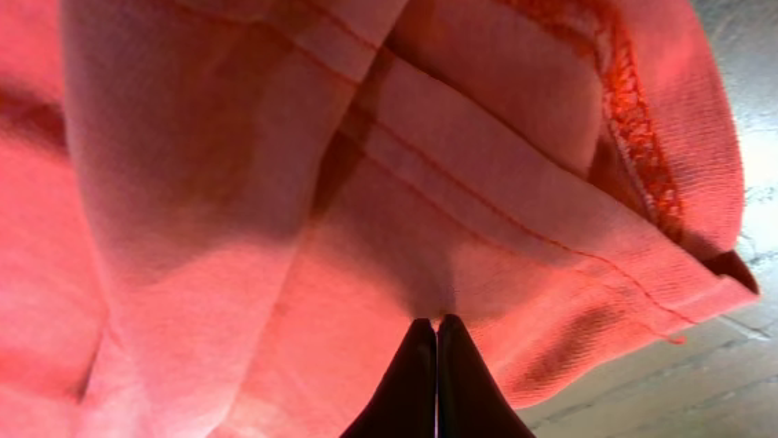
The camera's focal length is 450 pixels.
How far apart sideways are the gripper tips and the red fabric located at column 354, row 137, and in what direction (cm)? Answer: Close to 1.6 cm left.
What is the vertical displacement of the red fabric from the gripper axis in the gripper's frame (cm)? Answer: Looks like 4.4 cm up.
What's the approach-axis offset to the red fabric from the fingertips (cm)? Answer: The red fabric is 1.2 cm ahead.
